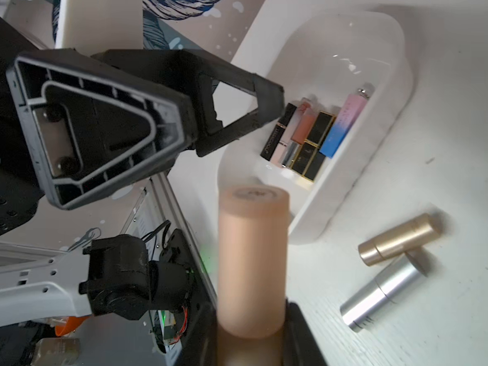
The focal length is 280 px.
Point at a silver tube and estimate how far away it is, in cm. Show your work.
Pixel: (401, 273)
Edge pixels: (345, 323), (415, 262)
Size in the image = √((415 − 345)² + (323 − 262)²) = 93 px
Actual size ≈ 7.6 cm
Distance = focal length × actual size / size in the image = 280 × 7.6 / 93 = 22.9 cm
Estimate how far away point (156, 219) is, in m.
0.590
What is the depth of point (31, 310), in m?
0.311
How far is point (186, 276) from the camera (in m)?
0.423
